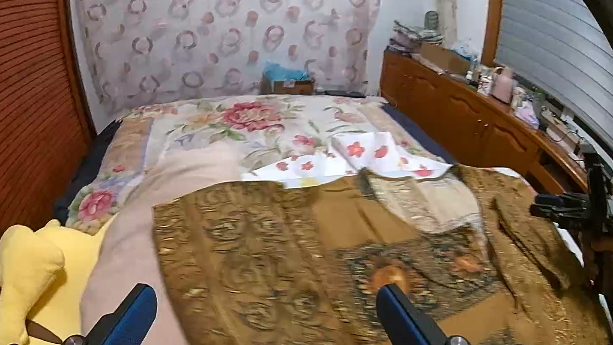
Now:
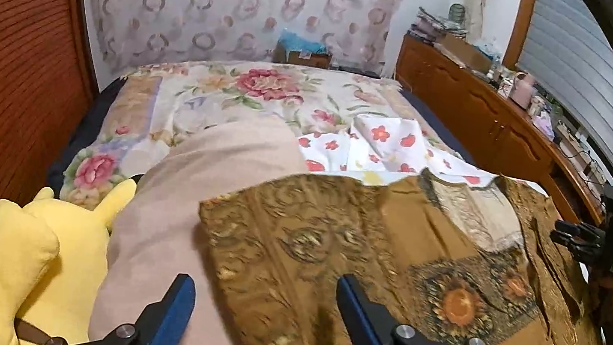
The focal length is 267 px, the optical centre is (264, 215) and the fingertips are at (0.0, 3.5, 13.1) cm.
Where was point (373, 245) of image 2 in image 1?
[294, 233]
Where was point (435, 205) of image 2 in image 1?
[371, 198]
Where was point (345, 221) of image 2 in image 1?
[266, 215]
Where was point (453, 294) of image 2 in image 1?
[382, 271]
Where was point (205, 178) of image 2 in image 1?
[161, 193]
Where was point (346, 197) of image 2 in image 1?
[270, 197]
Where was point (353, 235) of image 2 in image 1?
[271, 224]
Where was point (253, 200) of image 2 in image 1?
[187, 202]
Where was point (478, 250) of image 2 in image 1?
[420, 233]
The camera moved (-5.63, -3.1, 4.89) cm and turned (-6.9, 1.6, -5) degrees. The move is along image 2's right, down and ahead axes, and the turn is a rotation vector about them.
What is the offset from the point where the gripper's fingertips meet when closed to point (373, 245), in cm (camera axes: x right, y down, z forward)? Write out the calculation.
Match in image 1: (294, 233)
Lens distortion: too large to triangulate
Estimated depth ≈ 17.4 cm
Right of the camera ≈ 7.6 cm
Down from the camera ≈ 2.1 cm
From the fingertips = (right, down, depth) - fingertips = (7.6, 2.1, 17.4) - (0.0, 3.5, 13.1) = (7.6, -1.4, 4.3) cm
Is that point where the fingertips would close? no
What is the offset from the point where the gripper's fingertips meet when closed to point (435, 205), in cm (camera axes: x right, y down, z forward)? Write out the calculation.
Match in image 1: (371, 198)
Lens distortion: too large to triangulate
Estimated depth ≈ 21.6 cm
Right of the camera ≈ 16.3 cm
Down from the camera ≈ -0.9 cm
From the fingertips = (right, down, depth) - fingertips = (16.3, -0.9, 21.6) - (0.0, 3.5, 13.1) = (16.3, -4.4, 8.5) cm
Is that point where the fingertips would close? no
